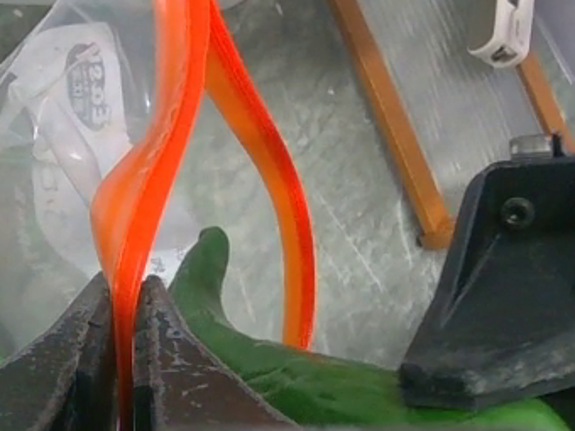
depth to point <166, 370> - 91 mm
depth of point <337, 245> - 498 mm
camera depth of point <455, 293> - 143 mm
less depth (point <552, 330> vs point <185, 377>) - Point <185, 377>
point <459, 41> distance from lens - 601 mm
